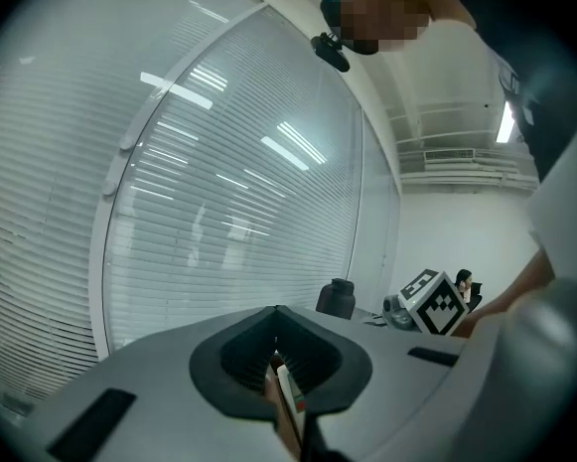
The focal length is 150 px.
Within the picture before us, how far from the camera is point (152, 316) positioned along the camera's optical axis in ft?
0.855

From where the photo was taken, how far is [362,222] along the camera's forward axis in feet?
3.311

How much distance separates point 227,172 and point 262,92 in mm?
351

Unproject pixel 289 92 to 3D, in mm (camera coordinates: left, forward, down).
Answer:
(-14, 505, -591)

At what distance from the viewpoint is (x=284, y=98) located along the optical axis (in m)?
0.490

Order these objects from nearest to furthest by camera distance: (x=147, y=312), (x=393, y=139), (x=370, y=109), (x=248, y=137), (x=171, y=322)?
(x=147, y=312) → (x=171, y=322) → (x=248, y=137) → (x=370, y=109) → (x=393, y=139)

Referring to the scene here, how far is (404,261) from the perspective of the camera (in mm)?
2204

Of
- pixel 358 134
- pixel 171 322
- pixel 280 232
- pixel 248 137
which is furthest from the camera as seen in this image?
pixel 358 134

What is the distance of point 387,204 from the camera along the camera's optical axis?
159.3 centimetres

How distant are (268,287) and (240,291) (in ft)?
0.351

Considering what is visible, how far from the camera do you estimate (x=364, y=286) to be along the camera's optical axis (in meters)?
1.189

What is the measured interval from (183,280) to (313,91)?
0.990 m

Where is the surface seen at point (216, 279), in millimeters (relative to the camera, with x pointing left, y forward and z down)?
(199, 382, 138)

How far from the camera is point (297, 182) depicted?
56.4 cm

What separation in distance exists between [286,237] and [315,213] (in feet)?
0.631

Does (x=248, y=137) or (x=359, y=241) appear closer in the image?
(x=248, y=137)

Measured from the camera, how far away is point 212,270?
37.2 centimetres

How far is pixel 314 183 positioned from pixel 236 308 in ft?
1.873

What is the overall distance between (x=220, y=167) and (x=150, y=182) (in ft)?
0.599

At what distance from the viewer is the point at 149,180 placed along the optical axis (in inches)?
9.80

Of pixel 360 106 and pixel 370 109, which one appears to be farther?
pixel 370 109

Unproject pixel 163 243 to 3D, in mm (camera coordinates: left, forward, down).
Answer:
(292, 284, 31)

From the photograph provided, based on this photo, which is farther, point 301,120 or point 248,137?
point 301,120
